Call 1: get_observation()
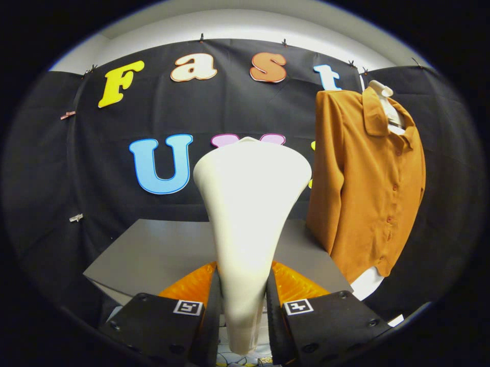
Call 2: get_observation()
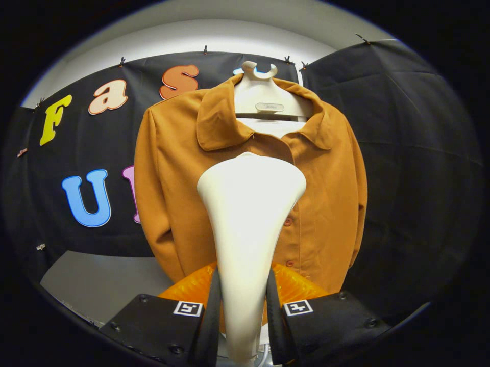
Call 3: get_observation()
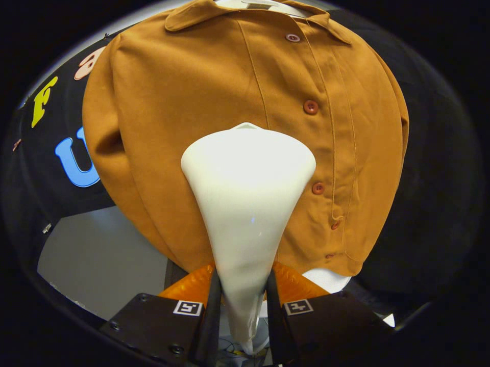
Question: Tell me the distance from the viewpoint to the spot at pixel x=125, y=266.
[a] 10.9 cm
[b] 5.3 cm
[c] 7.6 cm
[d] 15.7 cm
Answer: [d]

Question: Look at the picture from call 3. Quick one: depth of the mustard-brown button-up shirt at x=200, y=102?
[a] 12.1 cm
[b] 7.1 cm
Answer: [a]

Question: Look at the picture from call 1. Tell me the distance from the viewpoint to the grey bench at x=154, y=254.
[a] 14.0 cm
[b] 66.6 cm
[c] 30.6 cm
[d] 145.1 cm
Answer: [c]

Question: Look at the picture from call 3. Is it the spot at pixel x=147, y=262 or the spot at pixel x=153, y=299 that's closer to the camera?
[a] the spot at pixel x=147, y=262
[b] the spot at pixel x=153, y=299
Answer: [b]

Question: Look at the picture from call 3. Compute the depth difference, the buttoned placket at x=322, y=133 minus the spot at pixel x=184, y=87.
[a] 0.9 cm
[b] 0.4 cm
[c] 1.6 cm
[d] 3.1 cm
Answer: [d]

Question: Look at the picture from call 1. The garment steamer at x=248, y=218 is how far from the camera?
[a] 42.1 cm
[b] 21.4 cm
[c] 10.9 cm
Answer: [c]

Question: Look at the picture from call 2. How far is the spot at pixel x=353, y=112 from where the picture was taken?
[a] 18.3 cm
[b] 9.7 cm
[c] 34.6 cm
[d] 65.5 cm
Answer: [d]

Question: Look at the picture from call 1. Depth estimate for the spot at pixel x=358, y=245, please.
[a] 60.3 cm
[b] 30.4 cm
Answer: [b]

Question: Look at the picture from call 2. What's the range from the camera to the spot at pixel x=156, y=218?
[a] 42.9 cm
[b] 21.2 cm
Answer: [b]

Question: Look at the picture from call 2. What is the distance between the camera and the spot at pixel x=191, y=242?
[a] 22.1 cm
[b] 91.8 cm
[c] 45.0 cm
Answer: [a]

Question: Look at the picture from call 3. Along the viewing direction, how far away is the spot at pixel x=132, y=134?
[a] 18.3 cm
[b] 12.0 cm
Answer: [b]

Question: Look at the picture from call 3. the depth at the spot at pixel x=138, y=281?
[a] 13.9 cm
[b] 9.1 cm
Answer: [a]

